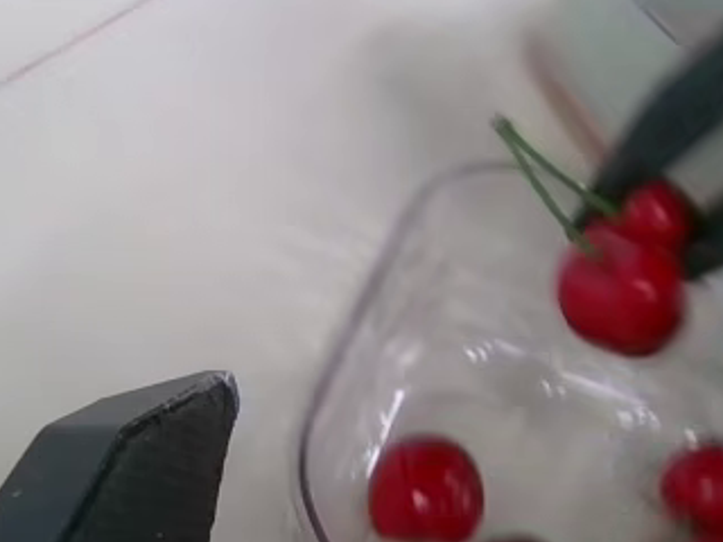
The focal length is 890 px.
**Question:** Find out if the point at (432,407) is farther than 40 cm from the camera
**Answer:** No

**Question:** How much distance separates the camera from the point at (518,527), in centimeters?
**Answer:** ~24.9 cm

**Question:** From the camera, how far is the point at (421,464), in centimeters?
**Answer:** ~23.8 cm

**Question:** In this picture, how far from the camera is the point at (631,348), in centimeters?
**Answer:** ~22.0 cm

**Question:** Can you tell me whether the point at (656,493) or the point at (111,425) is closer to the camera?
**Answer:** The point at (111,425)

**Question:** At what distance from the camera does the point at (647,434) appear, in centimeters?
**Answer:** ~28.8 cm

